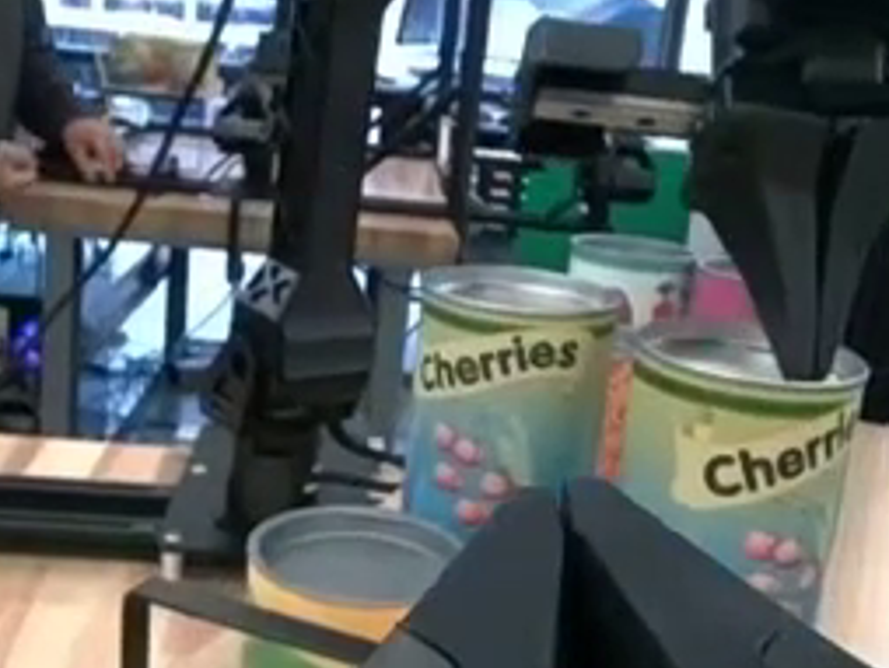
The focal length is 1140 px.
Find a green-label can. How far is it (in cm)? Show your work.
Location: (736, 431)
Opposite edges: (626, 444), (843, 484)
Apparent size = sqrt((843 - 626)^2 + (484 - 444)^2) = 221 px
Physical size: about 6.5 cm
Depth = focal length * physical size / apparent size = 1140 * 6.5 / 221 = 33.5 cm
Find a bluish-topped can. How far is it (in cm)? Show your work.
Location: (519, 323)
Opposite edges: (416, 393), (600, 415)
Apparent size = sqrt((600 - 416)^2 + (415 - 393)^2) = 185 px
Physical size: about 6.0 cm
Depth = focal length * physical size / apparent size = 1140 * 6.0 / 185 = 37.0 cm
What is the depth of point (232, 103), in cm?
181.1
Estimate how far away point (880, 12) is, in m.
0.333
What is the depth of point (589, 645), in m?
0.089
